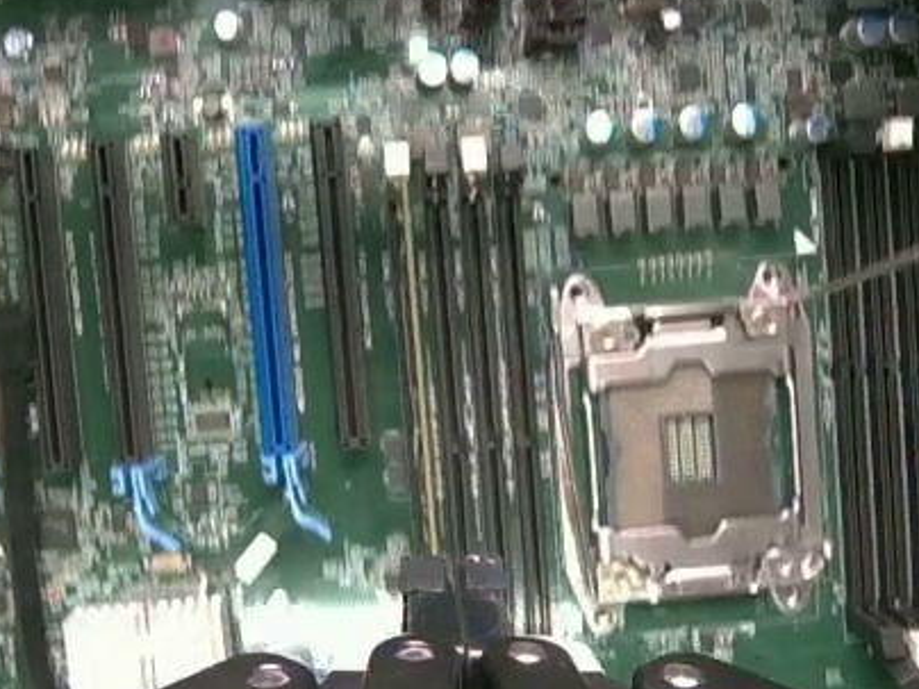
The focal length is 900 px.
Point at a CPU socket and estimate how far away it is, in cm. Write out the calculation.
Pixel: (690, 487)
Edges: (677, 305), (698, 595)
Apparent span = √((698 - 677)² + (595 - 305)²) = 291 px
True span ≈ 8.3 cm
Depth = focal length × true span / apparent span = 900 × 8.3 / 291 = 25.7 cm
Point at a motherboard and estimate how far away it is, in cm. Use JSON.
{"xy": [276, 294], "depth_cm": 24.7}
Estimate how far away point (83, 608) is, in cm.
25.1
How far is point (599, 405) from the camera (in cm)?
25.4
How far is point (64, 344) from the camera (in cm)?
24.9
